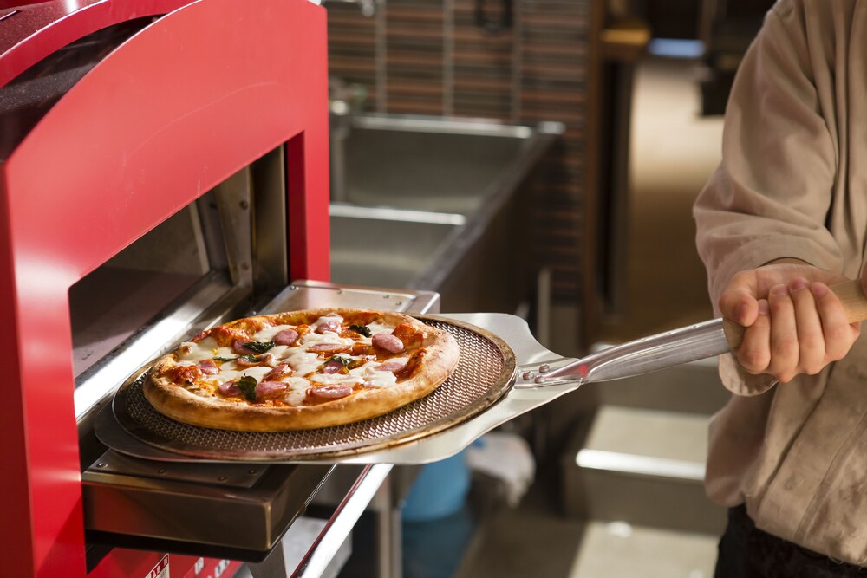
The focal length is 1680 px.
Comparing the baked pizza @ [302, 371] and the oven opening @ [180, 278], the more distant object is the oven opening.
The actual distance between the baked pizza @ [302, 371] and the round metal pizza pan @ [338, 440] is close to 13.2 centimetres.
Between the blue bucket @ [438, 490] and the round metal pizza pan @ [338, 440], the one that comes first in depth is the round metal pizza pan.
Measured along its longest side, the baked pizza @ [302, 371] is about 24.9 centimetres.
